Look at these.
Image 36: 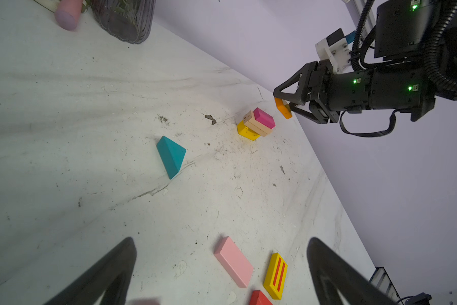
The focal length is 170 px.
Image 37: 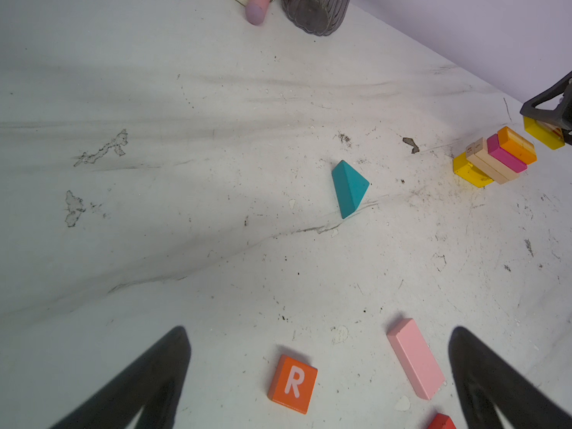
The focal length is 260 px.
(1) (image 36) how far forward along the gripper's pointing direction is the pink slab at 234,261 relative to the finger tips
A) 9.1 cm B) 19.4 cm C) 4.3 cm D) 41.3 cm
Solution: A
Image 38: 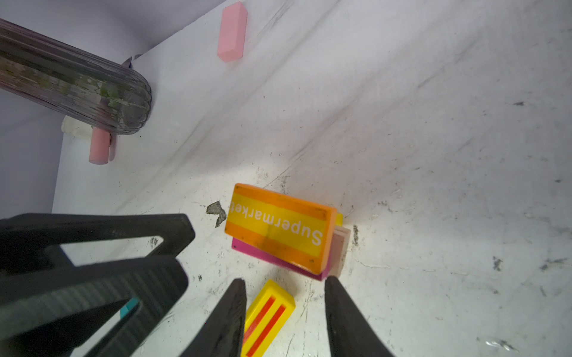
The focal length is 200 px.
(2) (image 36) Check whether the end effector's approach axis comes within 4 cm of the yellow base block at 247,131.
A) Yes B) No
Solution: B
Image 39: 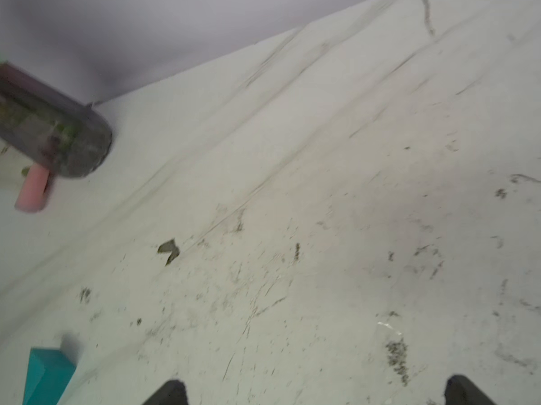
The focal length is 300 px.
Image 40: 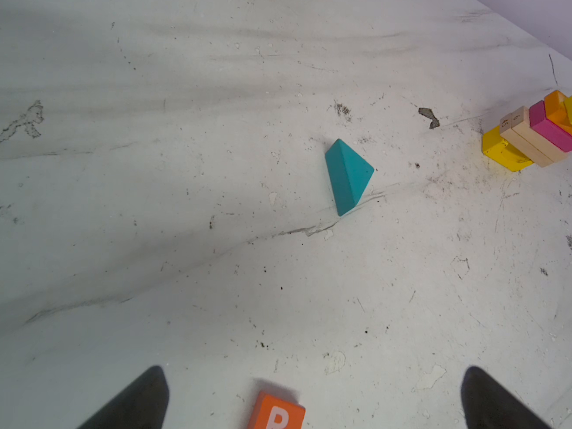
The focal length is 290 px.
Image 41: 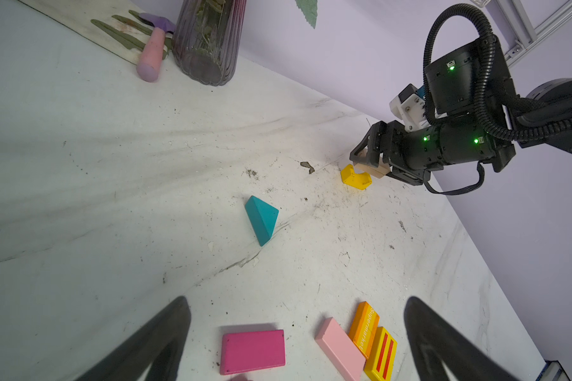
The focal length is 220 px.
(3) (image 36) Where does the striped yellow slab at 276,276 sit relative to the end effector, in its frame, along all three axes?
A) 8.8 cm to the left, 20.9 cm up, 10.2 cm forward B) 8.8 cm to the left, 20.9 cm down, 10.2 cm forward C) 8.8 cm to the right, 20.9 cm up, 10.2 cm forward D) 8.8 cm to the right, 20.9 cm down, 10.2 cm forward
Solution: D
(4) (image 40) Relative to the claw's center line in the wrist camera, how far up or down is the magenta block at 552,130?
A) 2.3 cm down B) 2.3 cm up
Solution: B
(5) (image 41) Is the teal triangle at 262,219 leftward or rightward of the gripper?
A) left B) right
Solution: A
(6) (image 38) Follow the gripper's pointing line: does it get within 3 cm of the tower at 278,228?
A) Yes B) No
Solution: A
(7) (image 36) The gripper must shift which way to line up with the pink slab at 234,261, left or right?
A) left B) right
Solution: B
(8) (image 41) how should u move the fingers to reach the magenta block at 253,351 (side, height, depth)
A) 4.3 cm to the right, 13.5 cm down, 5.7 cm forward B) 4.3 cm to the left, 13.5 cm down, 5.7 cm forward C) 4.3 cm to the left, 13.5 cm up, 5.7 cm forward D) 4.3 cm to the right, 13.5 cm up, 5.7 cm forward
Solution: B
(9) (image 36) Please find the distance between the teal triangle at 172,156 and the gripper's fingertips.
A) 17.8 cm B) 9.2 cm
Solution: A
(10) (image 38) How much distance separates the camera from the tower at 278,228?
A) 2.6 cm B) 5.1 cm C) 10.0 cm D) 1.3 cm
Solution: C
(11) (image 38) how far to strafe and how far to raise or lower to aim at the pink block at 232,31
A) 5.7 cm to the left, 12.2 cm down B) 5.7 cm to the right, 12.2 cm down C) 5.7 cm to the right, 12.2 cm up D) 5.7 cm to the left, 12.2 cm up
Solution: D
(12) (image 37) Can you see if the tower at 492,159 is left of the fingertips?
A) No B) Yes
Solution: A
